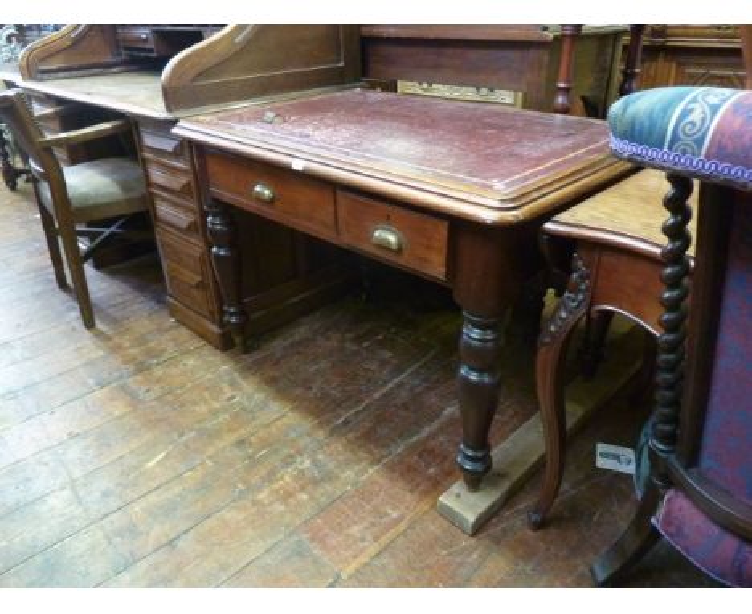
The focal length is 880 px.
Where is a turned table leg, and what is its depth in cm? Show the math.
Pixel: (482, 333)
Opposite edges: (473, 487), (489, 230)
Size in pixels = √((489 - 473)² + (487 - 230)²) = 257 px
Actual size ≈ 60.7 cm
Distance = focal length · actual size / size in pixels = 880 · 60.7 / 257 = 207.8 cm
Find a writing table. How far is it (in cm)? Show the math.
Pixel: (404, 201)
Opposite edges: (172, 130), (535, 240)
Size in pixels = √((535 - 172)² + (240 - 130)²) = 379 px
Actual size ≈ 95.3 cm
Distance = focal length · actual size / size in pixels = 880 · 95.3 / 379 = 221.3 cm
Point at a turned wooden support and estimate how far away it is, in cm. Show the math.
Pixel: (670, 325)
Opposite edges: (661, 479), (680, 177)
Size in pixels = √((680 - 661)² + (479 - 177)²) = 303 px
Actual size ≈ 57.2 cm
Distance = focal length · actual size / size in pixels = 880 · 57.2 / 303 = 166.1 cm
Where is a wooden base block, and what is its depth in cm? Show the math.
Pixel: (529, 450)
Opposite edges: (450, 521), (635, 359)
Size in pixels = √((635 - 450)² + (521 - 359)²) = 246 px
Actual size ≈ 69.1 cm
Distance = focal length · actual size / size in pixels = 880 · 69.1 / 246 = 247.2 cm
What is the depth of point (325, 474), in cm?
251.1
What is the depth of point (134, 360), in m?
3.102
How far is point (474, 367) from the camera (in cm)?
213.5
